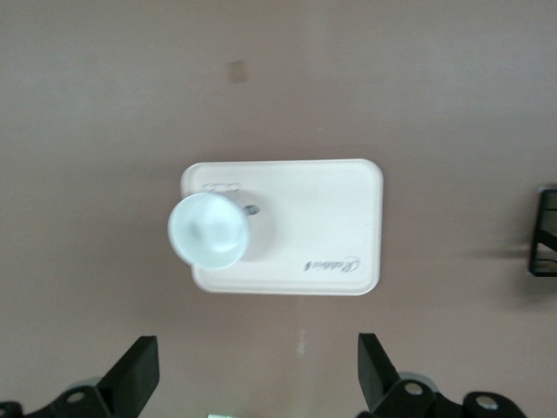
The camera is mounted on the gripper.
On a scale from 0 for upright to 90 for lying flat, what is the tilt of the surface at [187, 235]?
30 deg
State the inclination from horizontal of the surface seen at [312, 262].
0 deg
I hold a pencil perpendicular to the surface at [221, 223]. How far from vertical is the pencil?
2 deg
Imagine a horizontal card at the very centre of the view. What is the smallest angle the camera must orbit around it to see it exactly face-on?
17 deg
